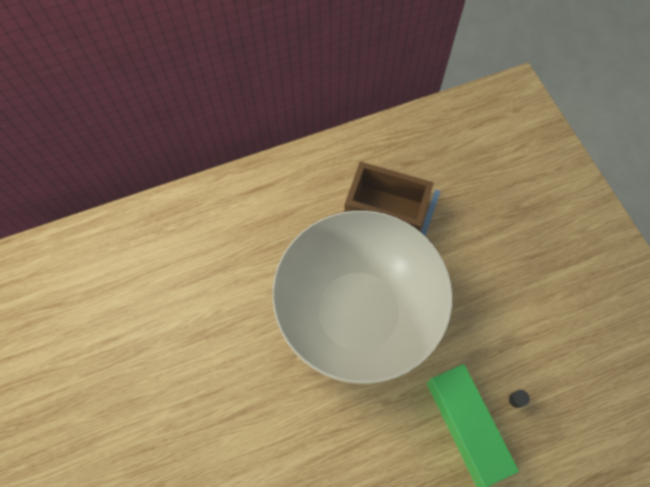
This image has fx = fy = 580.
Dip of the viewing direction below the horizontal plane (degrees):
68°
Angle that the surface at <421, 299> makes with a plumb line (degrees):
46°
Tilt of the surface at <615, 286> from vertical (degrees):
90°
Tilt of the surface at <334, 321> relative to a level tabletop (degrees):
0°
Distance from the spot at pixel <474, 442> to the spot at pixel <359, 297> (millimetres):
238 mm
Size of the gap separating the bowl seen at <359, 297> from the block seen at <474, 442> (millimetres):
27 mm
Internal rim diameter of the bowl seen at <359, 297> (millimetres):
219 mm
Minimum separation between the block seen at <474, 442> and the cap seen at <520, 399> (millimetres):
42 mm
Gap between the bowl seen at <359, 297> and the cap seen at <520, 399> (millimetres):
123 mm
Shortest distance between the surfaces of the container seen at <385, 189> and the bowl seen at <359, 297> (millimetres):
12 mm
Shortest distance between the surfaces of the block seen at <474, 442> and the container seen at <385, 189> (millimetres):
186 mm
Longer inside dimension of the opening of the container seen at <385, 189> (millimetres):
92 mm
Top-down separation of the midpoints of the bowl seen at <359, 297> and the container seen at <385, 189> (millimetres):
157 mm
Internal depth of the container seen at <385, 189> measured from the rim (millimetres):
54 mm
